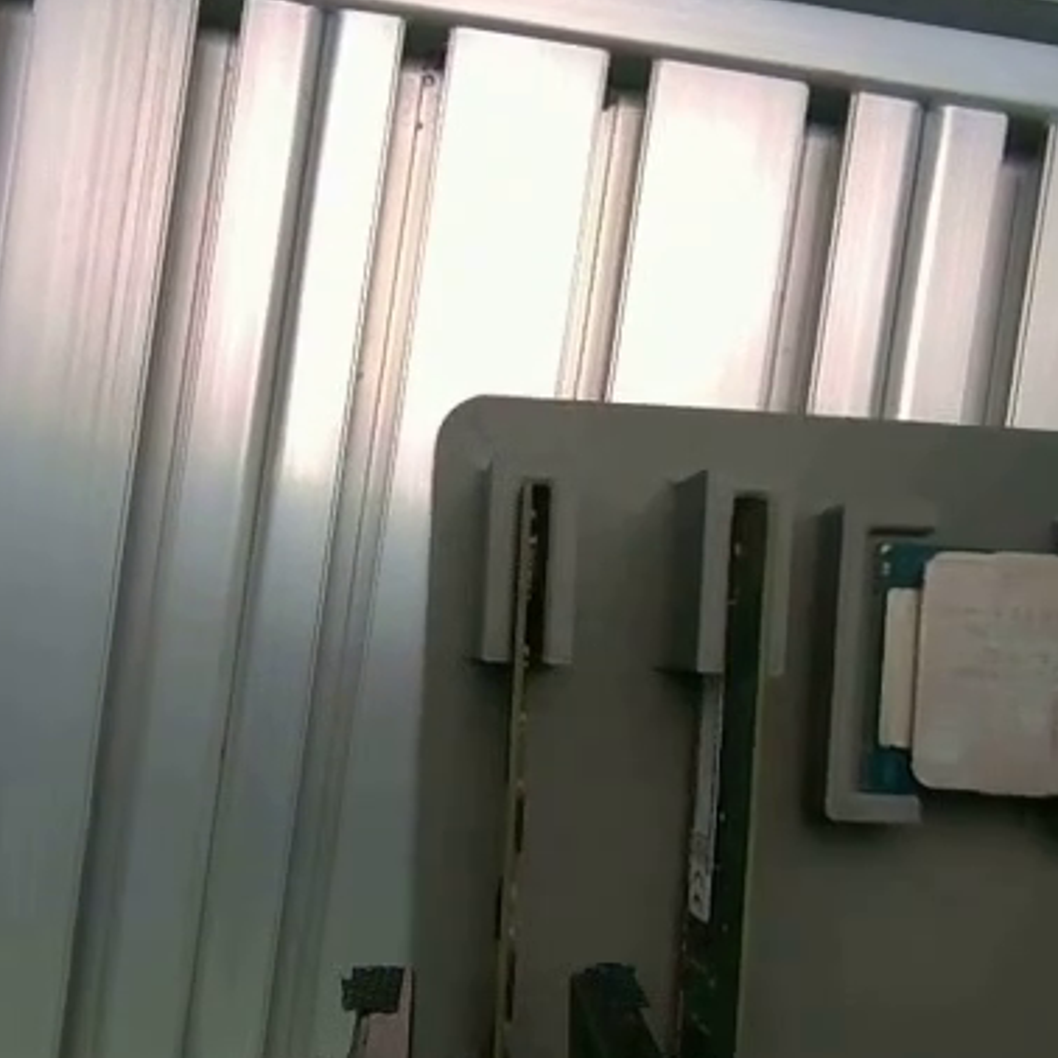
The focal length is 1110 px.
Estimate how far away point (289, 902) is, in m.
0.213
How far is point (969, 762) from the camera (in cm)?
19.6
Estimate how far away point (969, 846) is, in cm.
20.9
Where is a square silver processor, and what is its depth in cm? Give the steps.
Pixel: (1031, 642)
Edge pixels: (1020, 793), (1038, 556)
Apparent size = √((1038 - 1020)² + (793 - 556)²) = 238 px
Actual size ≈ 4.3 cm
Depth = focal length × actual size / apparent size = 1110 × 4.3 / 238 = 20.1 cm
